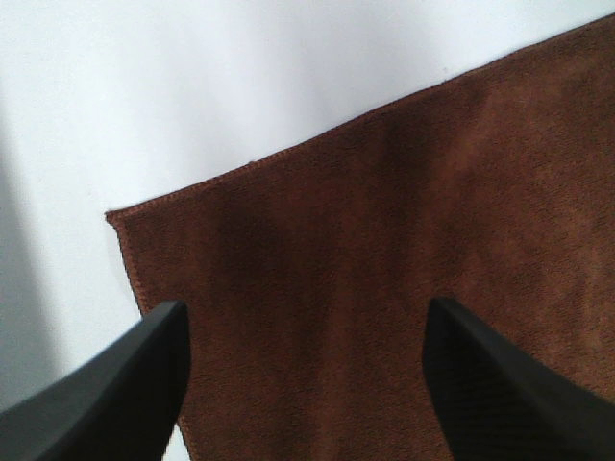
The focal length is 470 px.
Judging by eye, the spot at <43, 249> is 0.228 m from the camera.
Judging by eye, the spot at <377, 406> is 0.219 m from the camera.
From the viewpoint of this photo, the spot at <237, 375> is 0.221 m away.
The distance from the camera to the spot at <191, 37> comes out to 0.231 m.
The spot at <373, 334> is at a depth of 0.221 m.
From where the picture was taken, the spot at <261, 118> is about 0.229 m away.
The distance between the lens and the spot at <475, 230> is 0.223 m.
